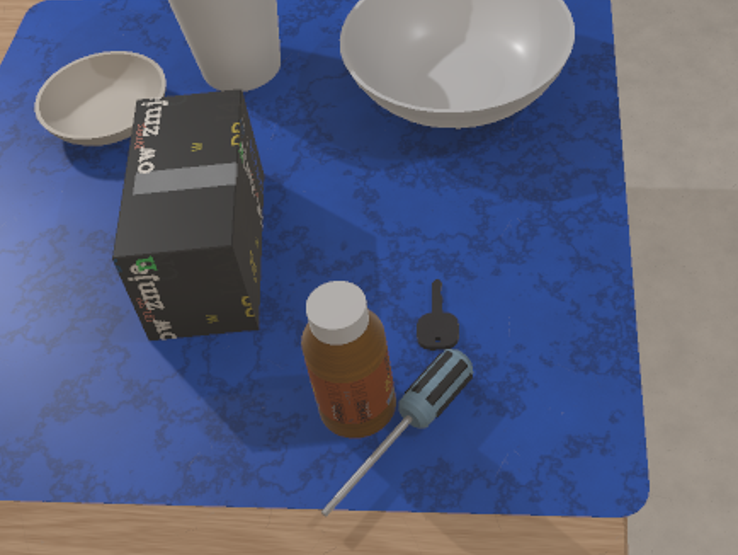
- the key at pixel column 437, row 324 camera depth (inches): 25
- depth at the bowl at pixel column 97, row 97 (inches): 31
- the key at pixel column 437, row 324 to the bottle at pixel column 347, row 361 dist (inches): 4
